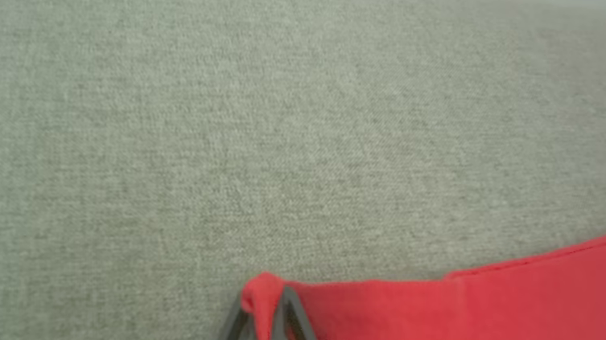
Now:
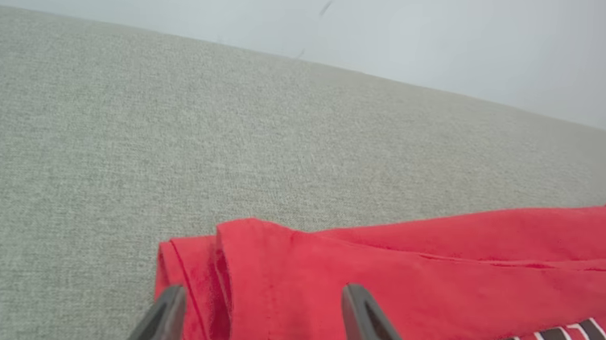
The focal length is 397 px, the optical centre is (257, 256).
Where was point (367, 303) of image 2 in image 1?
moved
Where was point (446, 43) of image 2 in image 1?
out of view
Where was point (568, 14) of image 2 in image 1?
out of view
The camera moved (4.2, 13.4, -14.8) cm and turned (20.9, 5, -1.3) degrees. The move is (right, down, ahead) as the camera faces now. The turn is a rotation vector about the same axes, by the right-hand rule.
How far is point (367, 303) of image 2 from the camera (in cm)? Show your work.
In image 1: it moved, so can't triangulate
Estimated depth ≈ 9.4 cm
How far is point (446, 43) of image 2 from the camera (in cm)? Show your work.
In image 1: out of view, so can't triangulate
Estimated depth ≈ 51.5 cm
